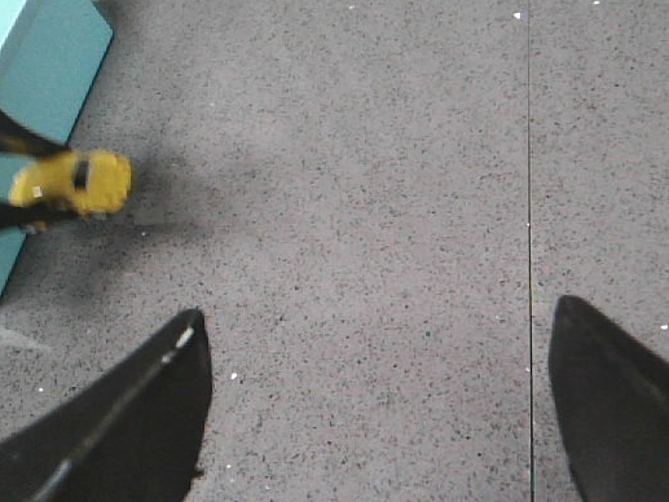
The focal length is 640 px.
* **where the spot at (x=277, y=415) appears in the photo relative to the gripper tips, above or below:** below
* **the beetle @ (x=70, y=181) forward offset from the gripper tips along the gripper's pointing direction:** 0.318 m
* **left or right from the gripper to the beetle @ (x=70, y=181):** left
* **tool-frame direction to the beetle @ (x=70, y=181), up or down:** down
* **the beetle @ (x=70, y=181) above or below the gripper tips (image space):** above
